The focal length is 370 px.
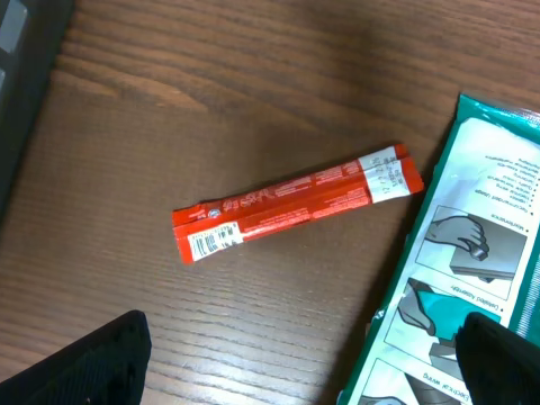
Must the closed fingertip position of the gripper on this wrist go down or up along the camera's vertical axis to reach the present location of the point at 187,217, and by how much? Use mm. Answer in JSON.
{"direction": "up", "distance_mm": 24}

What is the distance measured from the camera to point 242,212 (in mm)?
228

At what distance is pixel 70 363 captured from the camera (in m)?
0.071

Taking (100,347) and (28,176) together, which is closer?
(100,347)

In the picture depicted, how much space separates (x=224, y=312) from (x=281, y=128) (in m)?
0.123

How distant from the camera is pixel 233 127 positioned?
0.796 feet

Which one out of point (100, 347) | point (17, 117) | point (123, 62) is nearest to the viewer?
point (100, 347)

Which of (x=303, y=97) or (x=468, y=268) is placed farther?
(x=303, y=97)

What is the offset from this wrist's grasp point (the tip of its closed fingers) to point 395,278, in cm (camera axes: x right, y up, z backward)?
(6.6, -1.0, -11.1)

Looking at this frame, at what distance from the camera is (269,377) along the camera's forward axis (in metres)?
0.227

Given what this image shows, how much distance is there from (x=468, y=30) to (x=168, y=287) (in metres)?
0.264

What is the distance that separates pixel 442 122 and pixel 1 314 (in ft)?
1.010

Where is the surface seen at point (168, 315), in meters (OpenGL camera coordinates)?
(-0.063, -0.071, -0.234)

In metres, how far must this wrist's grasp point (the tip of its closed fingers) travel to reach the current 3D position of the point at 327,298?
0.140

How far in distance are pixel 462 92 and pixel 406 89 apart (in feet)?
0.127

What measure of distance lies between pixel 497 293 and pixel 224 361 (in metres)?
0.165

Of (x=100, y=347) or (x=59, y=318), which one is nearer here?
(x=100, y=347)

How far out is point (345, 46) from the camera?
244 millimetres

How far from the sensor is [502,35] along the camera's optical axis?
0.238m

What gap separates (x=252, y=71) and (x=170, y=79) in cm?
5.5

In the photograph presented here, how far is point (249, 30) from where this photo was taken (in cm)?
24.9

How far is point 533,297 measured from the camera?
0.183m

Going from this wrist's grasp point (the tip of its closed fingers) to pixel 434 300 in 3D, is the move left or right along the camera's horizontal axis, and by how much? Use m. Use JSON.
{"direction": "right", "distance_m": 0.083}

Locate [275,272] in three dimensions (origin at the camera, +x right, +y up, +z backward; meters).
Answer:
(0.004, -0.045, -0.232)

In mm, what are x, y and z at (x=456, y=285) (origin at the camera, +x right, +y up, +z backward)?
(102, -45, -191)

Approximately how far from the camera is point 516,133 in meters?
0.218

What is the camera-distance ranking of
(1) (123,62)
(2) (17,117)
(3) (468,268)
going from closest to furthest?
(3) (468,268), (2) (17,117), (1) (123,62)
